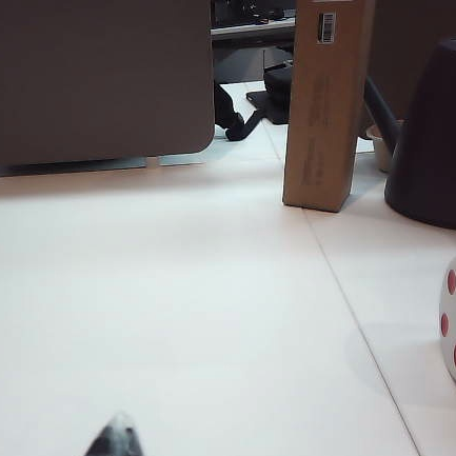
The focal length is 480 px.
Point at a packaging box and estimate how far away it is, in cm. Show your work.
Position in the image: (332, 26)
Opposite edges: (291, 101), (360, 106)
Apparent size = √((360 − 291)² + (106 − 101)²) = 69 px
True size ≈ 7.2 cm
Distance = focal length × true size / apparent size = 480 × 7.2 / 69 = 50.1 cm
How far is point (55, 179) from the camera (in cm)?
77.2
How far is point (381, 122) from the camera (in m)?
0.60
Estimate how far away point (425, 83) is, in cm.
49.8
